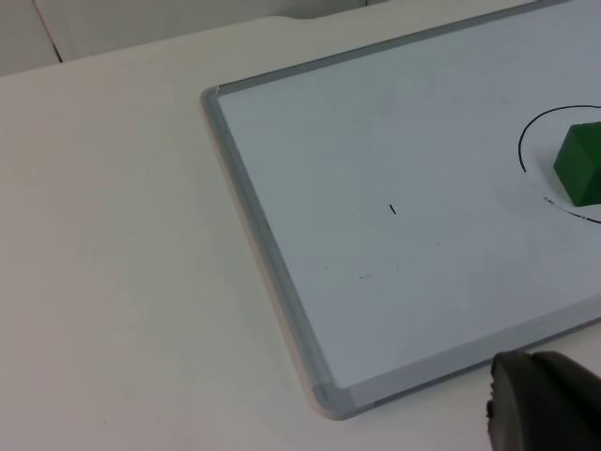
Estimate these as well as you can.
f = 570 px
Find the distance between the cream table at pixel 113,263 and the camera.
Approx. 49.4 centimetres
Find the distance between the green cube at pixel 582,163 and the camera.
Approx. 48.0 centimetres
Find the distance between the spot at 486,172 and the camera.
Approx. 53.1 centimetres
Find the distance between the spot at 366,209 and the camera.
Approx. 51.3 centimetres
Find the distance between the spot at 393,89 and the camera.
Approx. 61.9 centimetres
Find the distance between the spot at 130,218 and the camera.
Approx. 52.7 centimetres
